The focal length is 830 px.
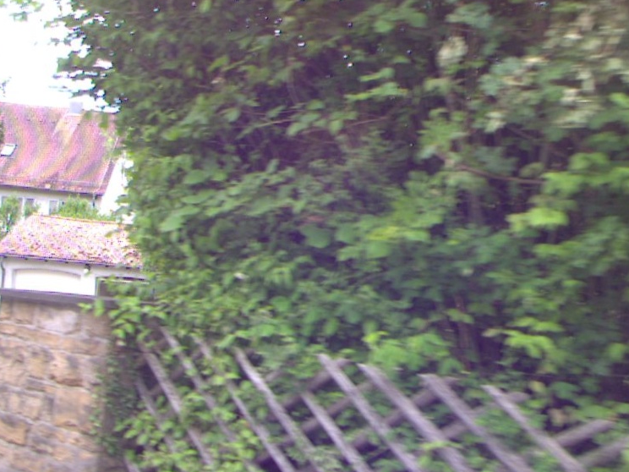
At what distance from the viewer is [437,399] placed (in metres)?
2.57

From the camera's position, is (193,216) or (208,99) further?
(208,99)

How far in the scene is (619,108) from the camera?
2386mm

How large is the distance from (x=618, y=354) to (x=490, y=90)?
0.89 m

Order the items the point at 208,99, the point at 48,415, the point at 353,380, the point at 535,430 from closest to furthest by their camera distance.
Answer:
1. the point at 535,430
2. the point at 353,380
3. the point at 48,415
4. the point at 208,99

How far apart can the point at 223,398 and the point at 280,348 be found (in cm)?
31

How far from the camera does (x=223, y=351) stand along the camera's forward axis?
10.5ft

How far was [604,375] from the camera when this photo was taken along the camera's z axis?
256 centimetres

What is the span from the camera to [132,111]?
13.1ft

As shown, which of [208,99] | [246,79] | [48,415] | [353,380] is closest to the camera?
[353,380]

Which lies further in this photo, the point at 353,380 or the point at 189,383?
the point at 189,383

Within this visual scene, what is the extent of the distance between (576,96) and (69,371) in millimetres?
2308

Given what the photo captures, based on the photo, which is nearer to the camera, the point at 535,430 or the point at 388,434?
the point at 535,430

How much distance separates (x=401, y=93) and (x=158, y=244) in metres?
1.43

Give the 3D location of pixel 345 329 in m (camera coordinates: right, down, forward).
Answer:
(0.12, 0.34, 3.11)

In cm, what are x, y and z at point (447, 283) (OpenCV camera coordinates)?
(47, 16, 290)

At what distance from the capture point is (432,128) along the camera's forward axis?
3164 mm

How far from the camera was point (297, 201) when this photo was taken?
11.6ft

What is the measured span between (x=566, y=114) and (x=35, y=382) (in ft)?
8.16

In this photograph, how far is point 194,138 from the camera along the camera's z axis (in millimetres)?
3473

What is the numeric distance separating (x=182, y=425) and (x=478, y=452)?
53.9 inches

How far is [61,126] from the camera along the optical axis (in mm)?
49550

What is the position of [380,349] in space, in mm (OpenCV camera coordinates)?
(224, 374, 2809)
